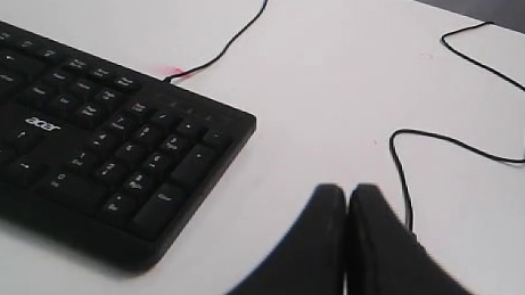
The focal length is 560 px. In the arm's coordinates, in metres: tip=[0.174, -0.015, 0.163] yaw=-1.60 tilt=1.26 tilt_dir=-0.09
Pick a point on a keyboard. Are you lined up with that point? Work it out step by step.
Keyboard: pixel (101, 156)
Where the gripper would land if lowered vertically: below the picture
Offset right in the picture: about -0.111 m
Offset up in the picture: about 0.173 m
Picture right, in the arm's axes = (cos(yaw), sin(yaw)) = (cos(-1.60), sin(-1.60)) = (-0.029, -1.000)
Picture up, in the arm's axes = (-sin(yaw), cos(yaw)) = (1.000, -0.029)
Move = offset right * picture right + offset up * picture up = -0.111 * (-0.029, -1.000) + 0.173 * (1.000, -0.029) = (0.176, 0.106) m
Goal = tip + move = (0.174, -0.015) + (0.176, 0.106) = (0.350, 0.091) m
Length of the move = sqrt(0.176^2 + 0.106^2) = 0.205 m
Lined up (within 0.02 m)? 0.205 >= 0.02, so no
